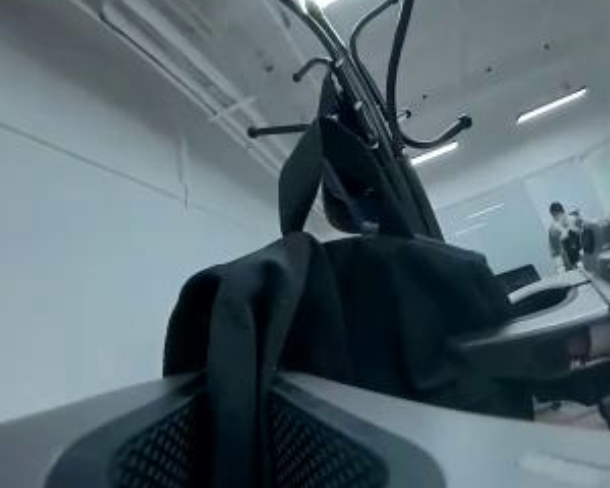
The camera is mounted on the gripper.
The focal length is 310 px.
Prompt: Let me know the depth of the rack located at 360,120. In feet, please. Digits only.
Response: 1.4

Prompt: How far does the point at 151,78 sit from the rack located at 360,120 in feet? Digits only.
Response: 7.4

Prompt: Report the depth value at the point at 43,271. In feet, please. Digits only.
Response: 2.9

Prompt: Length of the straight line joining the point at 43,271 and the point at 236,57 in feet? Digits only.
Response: 7.7

